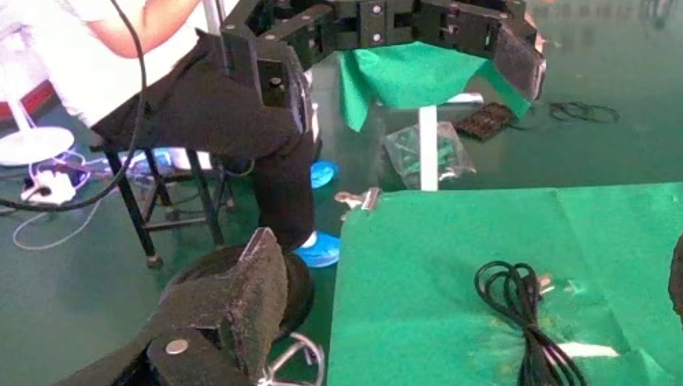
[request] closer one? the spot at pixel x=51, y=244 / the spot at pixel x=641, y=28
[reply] spot at pixel x=51, y=244
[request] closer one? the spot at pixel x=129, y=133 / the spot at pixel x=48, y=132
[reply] spot at pixel x=129, y=133
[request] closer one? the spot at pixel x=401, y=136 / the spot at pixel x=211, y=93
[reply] spot at pixel x=211, y=93
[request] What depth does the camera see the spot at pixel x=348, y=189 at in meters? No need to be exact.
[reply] 2.3
